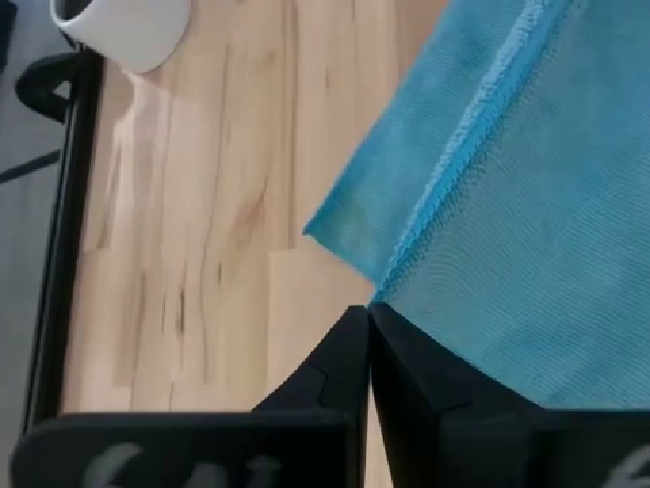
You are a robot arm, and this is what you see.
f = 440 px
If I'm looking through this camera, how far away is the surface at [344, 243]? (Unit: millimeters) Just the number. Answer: 262
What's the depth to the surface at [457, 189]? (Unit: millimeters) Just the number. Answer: 231
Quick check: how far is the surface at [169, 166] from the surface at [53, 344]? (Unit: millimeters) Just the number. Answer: 187
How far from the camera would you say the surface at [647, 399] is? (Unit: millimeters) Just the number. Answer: 176
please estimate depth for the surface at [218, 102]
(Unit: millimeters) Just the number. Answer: 343
